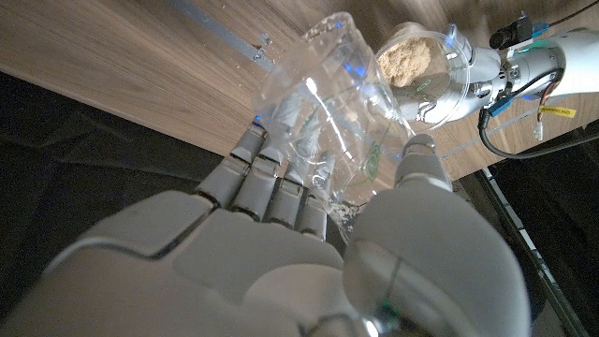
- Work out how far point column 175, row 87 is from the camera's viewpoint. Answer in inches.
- It's 14.9 in away.
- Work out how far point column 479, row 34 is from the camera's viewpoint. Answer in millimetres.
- It's 361 mm away.
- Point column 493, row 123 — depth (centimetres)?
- About 53.0 cm from the camera.
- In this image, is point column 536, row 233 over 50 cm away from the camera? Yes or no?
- Yes.
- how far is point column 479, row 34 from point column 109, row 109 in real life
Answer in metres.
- Roughly 0.694 m.
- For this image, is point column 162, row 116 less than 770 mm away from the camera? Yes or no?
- Yes.
